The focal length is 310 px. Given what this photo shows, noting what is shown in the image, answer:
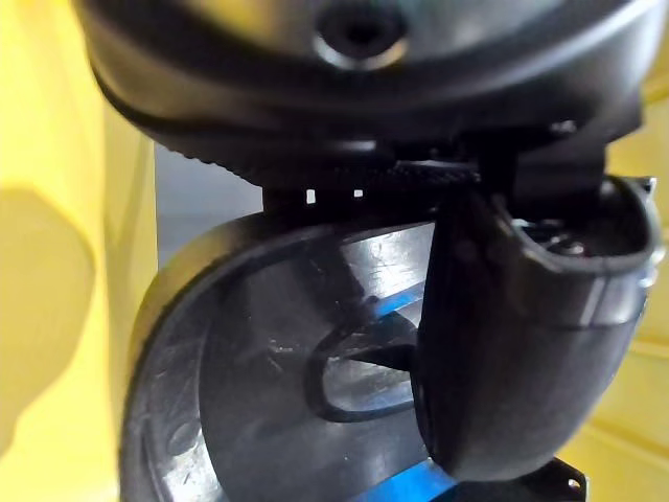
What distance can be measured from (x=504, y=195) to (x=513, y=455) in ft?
0.192

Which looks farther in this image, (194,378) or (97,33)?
(194,378)

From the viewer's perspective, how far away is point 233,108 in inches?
1.93

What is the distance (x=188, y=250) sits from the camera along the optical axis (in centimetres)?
8.0

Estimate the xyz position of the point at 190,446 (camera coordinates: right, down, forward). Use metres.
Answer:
(-0.049, 0.055, 0.096)

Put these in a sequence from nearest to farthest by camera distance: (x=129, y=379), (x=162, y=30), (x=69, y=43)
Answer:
(x=162, y=30)
(x=129, y=379)
(x=69, y=43)

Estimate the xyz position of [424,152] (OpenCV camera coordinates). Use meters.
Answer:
(0.014, -0.022, 0.058)

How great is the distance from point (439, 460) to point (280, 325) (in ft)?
0.197

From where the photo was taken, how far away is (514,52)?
0.043m

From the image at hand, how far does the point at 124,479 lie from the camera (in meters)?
0.082

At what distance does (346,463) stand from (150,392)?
87mm

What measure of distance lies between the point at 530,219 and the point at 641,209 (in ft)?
0.061

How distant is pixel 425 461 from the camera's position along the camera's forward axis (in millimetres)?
138

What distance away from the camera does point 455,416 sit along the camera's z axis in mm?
76

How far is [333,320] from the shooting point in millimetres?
109

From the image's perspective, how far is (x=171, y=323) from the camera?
0.253ft

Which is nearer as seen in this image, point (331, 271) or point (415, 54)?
point (415, 54)

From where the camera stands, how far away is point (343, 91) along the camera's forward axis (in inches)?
1.81

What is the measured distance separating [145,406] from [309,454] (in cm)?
7.0

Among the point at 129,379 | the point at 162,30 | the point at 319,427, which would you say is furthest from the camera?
the point at 319,427

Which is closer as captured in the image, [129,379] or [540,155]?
[540,155]

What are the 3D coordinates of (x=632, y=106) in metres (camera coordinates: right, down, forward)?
(0.045, -0.026, 0.048)
